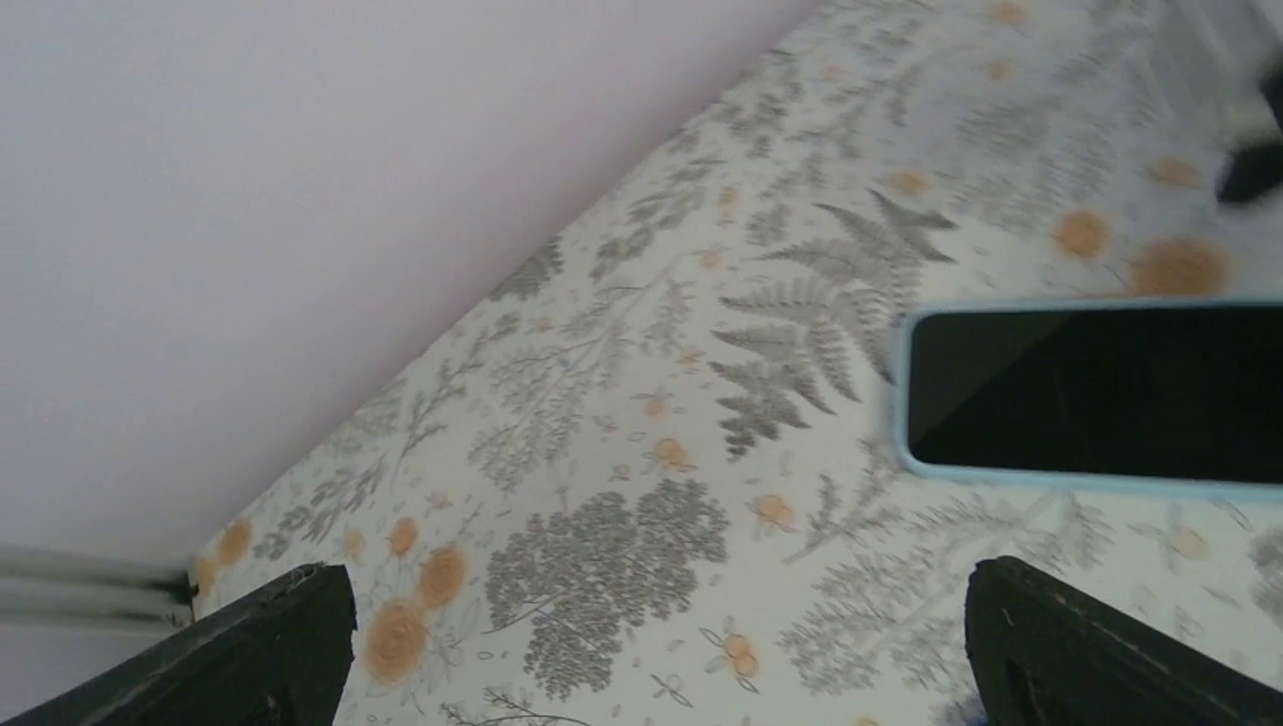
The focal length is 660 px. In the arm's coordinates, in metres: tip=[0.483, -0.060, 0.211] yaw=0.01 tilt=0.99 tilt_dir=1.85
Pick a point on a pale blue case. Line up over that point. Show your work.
Pale blue case: at (1138, 484)
Spot straight below the gripper: (851, 674)
Error right in the picture ≈ 0.113 m
Error up in the picture ≈ 0.059 m
Picture right, in the arm's axes = (cos(yaw), sin(yaw)) = (cos(0.01), sin(0.01)) = (1.000, 0.010)
Picture up, in the arm's axes = (-sin(yaw), cos(yaw)) = (-0.010, 1.000)
Move = error right * picture right + error up * picture up = 0.113 * (1.000, 0.010) + 0.059 * (-0.010, 1.000) = (0.112, 0.060) m
Goal = tip + move = (0.483, -0.060) + (0.112, 0.060) = (0.595, 0.000) m
Distance to move = sqrt(0.112^2 + 0.060^2) = 0.127 m
Lined up before moving (within 0.02 m)? 0.127 >= 0.02, so no
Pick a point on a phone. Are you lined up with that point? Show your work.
Phone: at (1115, 394)
Spot straight below the gripper: (851, 674)
Error right in the picture ≈ 0.115 m
Error up in the picture ≈ 0.093 m
Picture right, in the arm's axes = (cos(yaw), sin(yaw)) = (cos(0.01), sin(0.01)) = (1.000, 0.010)
Picture up, in the arm's axes = (-sin(yaw), cos(yaw)) = (-0.010, 1.000)
Move = error right * picture right + error up * picture up = 0.115 * (1.000, 0.010) + 0.093 * (-0.010, 1.000) = (0.114, 0.094) m
Goal = tip + move = (0.483, -0.060) + (0.114, 0.094) = (0.597, 0.034) m
Distance to move = sqrt(0.114^2 + 0.094^2) = 0.148 m
Lined up (within 0.02 m)? 0.148 >= 0.02, so no
